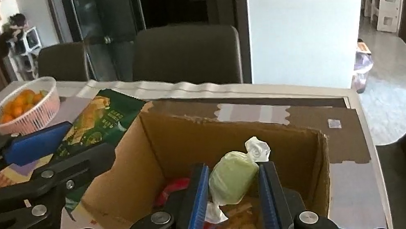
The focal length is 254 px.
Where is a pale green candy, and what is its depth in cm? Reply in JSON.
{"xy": [232, 180], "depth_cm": 11.3}
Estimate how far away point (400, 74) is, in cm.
200.1
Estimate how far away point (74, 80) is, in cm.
80.1
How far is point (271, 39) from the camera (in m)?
1.330
